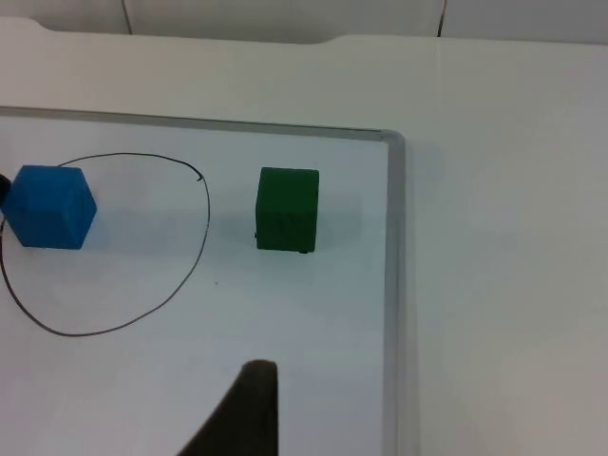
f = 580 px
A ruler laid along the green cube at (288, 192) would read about 2.6 inches.
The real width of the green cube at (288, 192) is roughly 1.9 inches.
